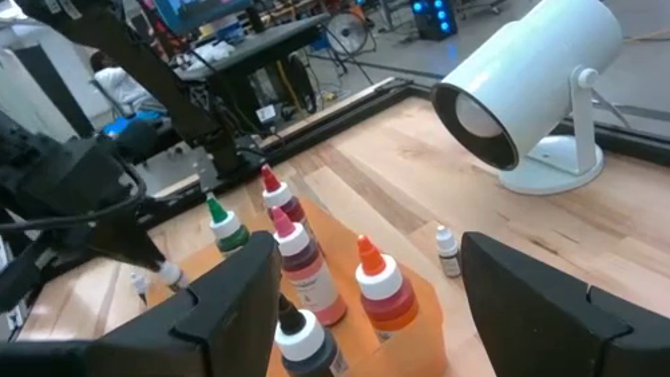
Q1. Making a two-panel strip of the black-tipped bottle at (x=312, y=358) and the white cylinder at (x=514, y=75) arranged as they are in the photo, which panel goes on the right, the white cylinder at (x=514, y=75) or the black-tipped bottle at (x=312, y=358)?
A1. the white cylinder

Q2. Which direction should a lid resting on the black-tipped bottle at (x=312, y=358) be shifted in the image to cover the white cylinder at (x=514, y=75) instead, right or left?
A2. right

